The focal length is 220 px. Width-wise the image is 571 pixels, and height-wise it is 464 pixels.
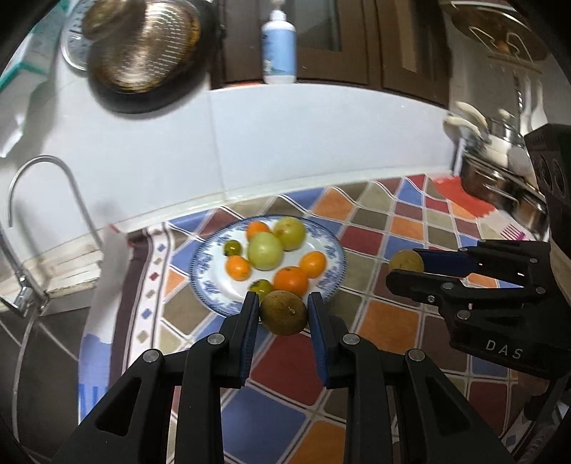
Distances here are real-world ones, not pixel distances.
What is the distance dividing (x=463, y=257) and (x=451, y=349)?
0.443 feet

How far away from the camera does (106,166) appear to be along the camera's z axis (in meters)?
0.270

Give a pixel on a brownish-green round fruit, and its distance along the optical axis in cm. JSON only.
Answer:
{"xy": [284, 312], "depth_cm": 11.3}

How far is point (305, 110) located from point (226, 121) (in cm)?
14.1

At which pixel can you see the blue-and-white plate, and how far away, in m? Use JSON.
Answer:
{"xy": [328, 246], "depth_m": 0.316}

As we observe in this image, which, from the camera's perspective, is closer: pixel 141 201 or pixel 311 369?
pixel 311 369

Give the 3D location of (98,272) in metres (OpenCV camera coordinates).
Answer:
(-0.359, 0.058, 0.313)

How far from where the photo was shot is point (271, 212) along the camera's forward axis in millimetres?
394

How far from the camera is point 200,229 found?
0.368 metres

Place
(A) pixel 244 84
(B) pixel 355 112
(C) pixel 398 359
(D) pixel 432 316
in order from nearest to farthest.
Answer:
(C) pixel 398 359, (D) pixel 432 316, (A) pixel 244 84, (B) pixel 355 112

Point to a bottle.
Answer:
(279, 53)

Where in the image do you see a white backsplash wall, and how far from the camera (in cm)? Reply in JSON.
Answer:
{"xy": [321, 142], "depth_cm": 38.7}

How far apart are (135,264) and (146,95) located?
0.275m

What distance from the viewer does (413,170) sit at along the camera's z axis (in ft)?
1.613

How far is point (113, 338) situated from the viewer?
0.206 meters

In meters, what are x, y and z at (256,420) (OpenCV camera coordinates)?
(-0.023, 0.154, 0.142)

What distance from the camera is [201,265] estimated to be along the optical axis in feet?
0.973

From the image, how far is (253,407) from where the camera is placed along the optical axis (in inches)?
6.01

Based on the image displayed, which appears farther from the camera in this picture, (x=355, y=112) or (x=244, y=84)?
(x=355, y=112)

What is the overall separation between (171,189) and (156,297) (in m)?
0.188

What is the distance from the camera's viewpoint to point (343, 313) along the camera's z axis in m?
0.233
